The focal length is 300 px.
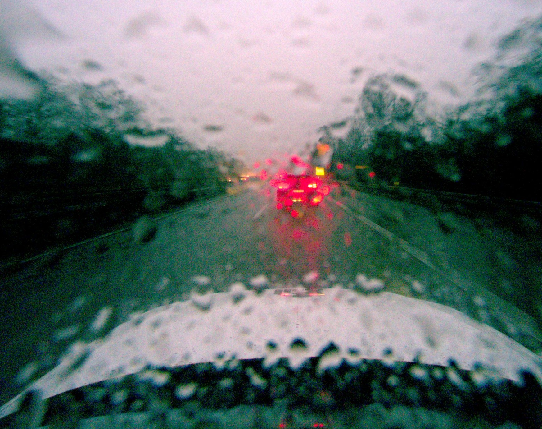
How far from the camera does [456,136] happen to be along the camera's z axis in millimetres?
55397

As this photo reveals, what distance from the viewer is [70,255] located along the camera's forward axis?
256 inches

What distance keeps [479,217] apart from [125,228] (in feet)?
37.3

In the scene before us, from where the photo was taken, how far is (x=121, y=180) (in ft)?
43.2

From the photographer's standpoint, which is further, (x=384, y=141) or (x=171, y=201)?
(x=384, y=141)

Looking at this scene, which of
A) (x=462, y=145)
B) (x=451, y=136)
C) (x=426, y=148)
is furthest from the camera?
(x=451, y=136)

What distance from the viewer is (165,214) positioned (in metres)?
12.2

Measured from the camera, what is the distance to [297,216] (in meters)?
12.0

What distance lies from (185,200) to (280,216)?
718 cm

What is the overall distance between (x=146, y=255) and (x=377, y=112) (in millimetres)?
46364

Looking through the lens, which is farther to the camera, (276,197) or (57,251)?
(276,197)

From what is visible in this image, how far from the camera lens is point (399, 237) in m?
7.06

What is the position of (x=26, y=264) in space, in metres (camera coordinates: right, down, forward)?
(-4.38, 0.84, 6.01)

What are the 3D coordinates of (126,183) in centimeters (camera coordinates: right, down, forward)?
(-624, -140, 1360)

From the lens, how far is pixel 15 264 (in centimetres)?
597

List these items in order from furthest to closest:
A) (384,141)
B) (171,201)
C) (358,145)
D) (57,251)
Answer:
(384,141) > (358,145) > (171,201) > (57,251)

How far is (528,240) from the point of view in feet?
21.2

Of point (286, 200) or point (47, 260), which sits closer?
point (47, 260)

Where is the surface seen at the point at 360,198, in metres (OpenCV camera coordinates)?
(10.42, -1.86, 33.85)

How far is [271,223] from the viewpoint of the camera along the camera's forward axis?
1194 cm

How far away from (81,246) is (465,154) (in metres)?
20.1

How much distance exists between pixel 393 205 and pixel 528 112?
13.0m

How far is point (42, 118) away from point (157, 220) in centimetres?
483
